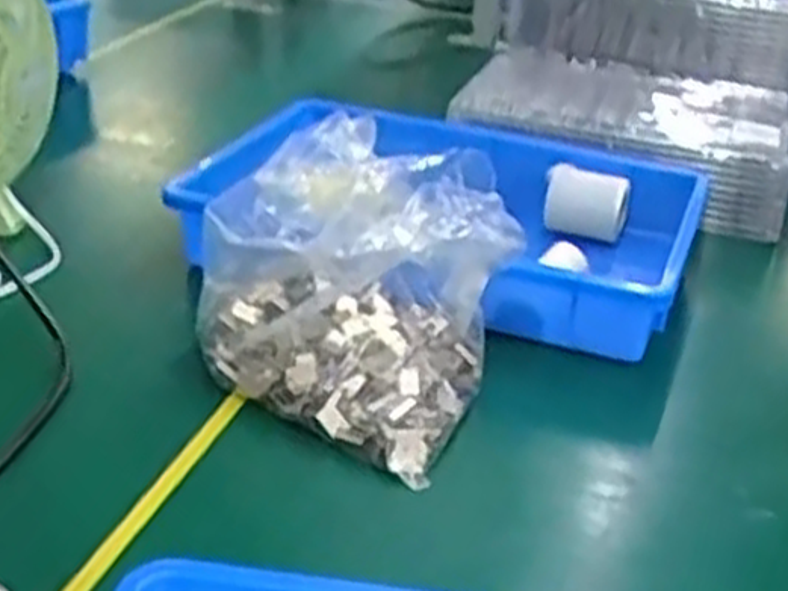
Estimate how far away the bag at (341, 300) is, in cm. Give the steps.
Opposite edges: (474, 147), (322, 437)
Real span ~ 19.8 cm
Span in the image = sqrt((474 - 322)**2 + (437 - 147)**2) = 327 px
Focal length ~ 1130 px
Distance = focal length * real span / span in the image = 1130 * 19.8 / 327 = 68.4 cm
